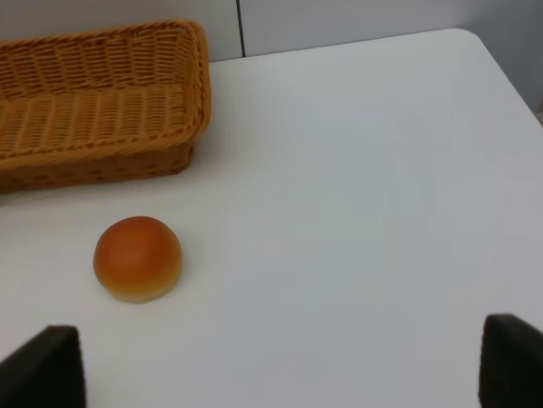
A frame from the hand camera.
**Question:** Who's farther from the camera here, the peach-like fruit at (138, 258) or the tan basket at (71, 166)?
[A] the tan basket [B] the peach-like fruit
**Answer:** A

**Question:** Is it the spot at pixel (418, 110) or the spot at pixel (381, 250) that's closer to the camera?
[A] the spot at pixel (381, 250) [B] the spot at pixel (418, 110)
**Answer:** A

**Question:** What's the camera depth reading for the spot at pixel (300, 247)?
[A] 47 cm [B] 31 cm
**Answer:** A

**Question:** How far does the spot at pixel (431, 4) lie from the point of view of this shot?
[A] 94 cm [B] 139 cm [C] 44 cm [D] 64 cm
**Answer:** D

